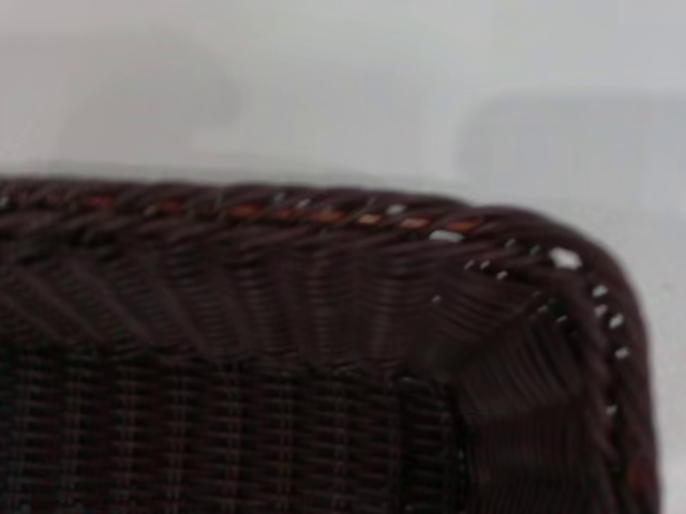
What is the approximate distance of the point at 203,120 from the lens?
0.966ft

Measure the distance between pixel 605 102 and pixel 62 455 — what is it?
280 mm

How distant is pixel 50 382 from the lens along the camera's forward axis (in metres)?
0.29

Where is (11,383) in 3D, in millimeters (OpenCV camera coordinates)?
(-149, 55, 289)

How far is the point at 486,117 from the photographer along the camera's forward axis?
0.28 m

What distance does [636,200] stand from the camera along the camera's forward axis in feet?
0.91

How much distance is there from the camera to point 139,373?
0.942ft

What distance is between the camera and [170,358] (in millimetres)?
287

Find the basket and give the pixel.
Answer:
[269,320]

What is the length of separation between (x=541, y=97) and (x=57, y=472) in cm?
26.5

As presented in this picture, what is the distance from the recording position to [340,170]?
286mm

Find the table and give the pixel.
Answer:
(321, 85)

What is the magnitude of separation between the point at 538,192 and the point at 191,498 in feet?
0.65

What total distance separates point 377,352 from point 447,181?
0.08 metres

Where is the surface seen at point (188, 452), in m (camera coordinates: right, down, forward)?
(-0.070, 0.084, 0.281)

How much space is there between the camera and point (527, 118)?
0.930ft
